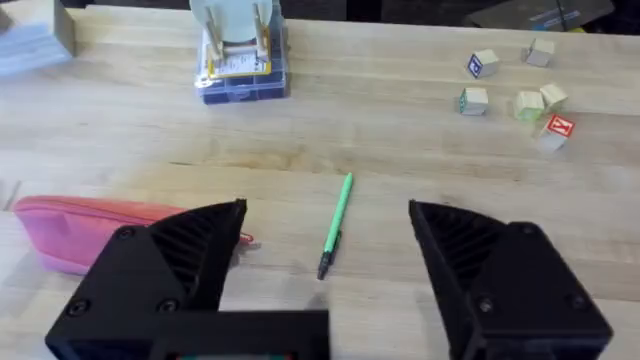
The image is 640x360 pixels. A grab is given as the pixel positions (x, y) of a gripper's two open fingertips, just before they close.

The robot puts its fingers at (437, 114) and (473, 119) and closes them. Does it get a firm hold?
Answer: No

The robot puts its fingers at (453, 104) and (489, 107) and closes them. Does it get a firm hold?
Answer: Yes

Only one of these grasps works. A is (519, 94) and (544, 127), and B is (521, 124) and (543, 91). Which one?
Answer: B

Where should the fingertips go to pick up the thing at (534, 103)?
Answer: [[509, 101], [534, 124]]

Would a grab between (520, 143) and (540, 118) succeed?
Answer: No

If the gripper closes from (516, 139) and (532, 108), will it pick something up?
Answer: No

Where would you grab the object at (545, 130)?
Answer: [[532, 127], [569, 145]]

